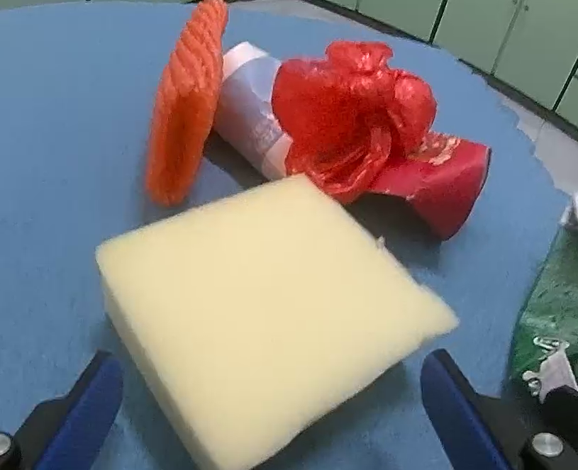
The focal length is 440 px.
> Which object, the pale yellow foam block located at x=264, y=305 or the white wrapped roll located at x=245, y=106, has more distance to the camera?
I'd go with the white wrapped roll.
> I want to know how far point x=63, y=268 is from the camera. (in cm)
16.0 cm.
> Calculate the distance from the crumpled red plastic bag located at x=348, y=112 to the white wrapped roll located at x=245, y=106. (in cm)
Roughly 5.7 cm.
